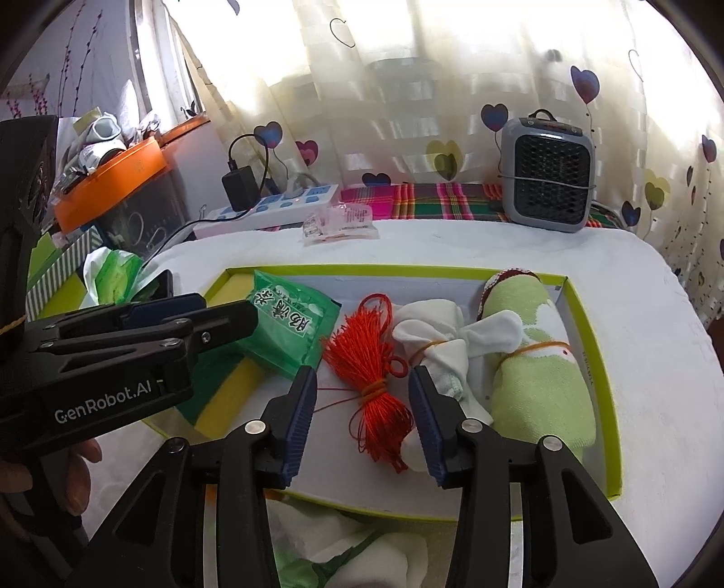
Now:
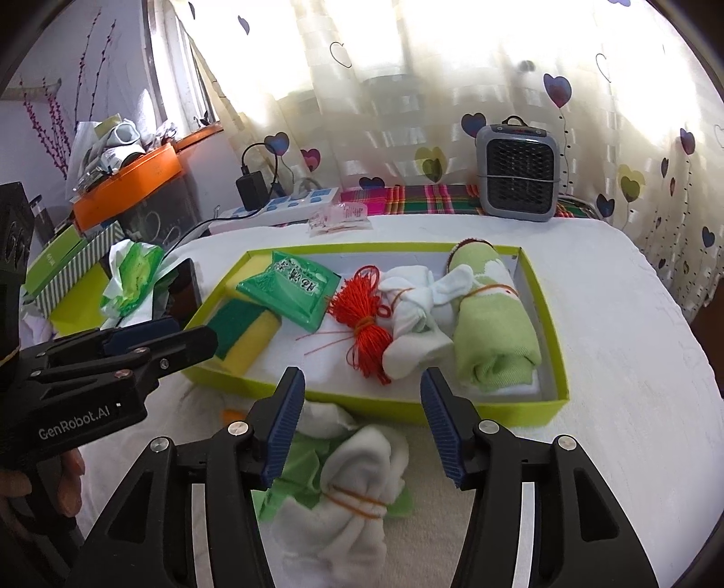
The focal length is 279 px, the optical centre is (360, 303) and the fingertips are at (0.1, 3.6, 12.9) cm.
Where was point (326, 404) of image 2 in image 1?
[325, 511]
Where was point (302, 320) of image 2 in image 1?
[291, 373]
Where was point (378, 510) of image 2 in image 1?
out of view
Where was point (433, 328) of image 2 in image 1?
[467, 399]
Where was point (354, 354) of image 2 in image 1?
[360, 428]
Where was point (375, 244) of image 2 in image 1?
[387, 267]
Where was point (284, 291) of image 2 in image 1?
[267, 333]
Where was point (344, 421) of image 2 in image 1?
[347, 535]
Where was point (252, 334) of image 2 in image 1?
[229, 389]
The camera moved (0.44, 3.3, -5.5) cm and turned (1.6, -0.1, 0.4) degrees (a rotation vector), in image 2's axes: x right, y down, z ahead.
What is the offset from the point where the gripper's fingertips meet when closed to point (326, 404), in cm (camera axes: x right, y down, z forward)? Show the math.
In image 1: (325, 511)
Lens distortion: too large to triangulate
Depth ~ 13.5 cm
Right of the camera ~ -1.7 cm
Down from the camera ~ 5.1 cm
From the fingertips = (right, down, depth) - fingertips = (-1.7, 5.1, 13.5) - (0.1, 3.6, 12.9) = (-1.8, 1.5, 0.6) cm
Between the fingers? maybe
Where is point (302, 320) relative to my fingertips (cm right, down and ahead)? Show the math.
In image 1: (291, 373)
Lens distortion: small
Without the rotation = (291, 373) rotated by (-1.6, 0.1, -0.4) degrees = (292, 382)
Parallax in y = 382 - 320 = 62 px
Pixels from centre = 382 - 303 = 79 px
Depth = (focal length * move down - pixels from centre * move ahead) / parallax = (279 * 3.3 - 79 * (-5.5)) / 62 = (920.7 - (-434.5)) / 62 = 1355.2 / 62 = 21.9 cm
Right of the camera = (x - centre x) * depth / focal length = (302 - 360) * 21.9 / 279 = -4.6 cm
Down from the camera = (y - centre y) * depth / focal length = (320 - 303) * 21.9 / 279 = 1.3 cm
From the fingertips = (right, down, depth) - fingertips = (-4.6, 1.3, 21.9) - (0.1, 3.6, 12.9) = (-4.7, -2.3, 9.0) cm
Between the fingers? no
